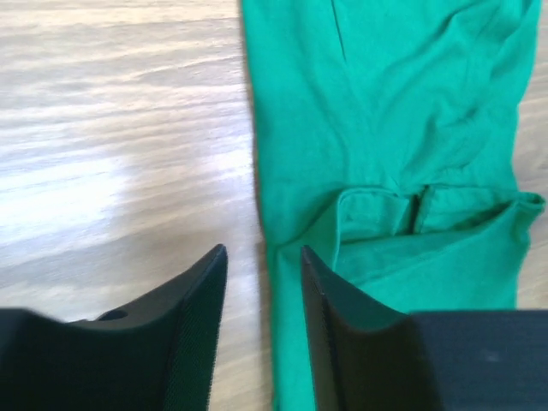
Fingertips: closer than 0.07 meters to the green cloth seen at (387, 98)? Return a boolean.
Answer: False
